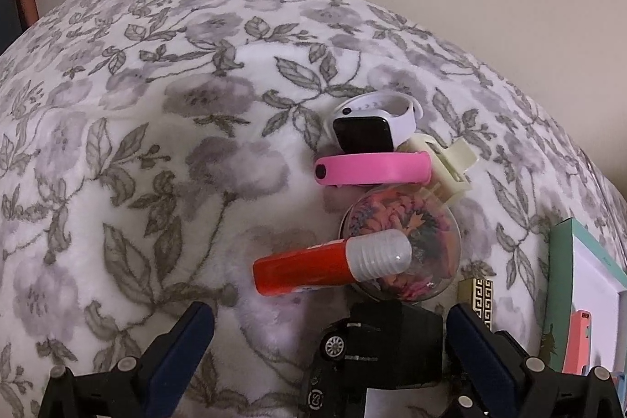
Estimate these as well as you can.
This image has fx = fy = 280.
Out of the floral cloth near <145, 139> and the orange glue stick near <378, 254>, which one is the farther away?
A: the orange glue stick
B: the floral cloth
B
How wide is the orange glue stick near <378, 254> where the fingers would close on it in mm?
18 millimeters
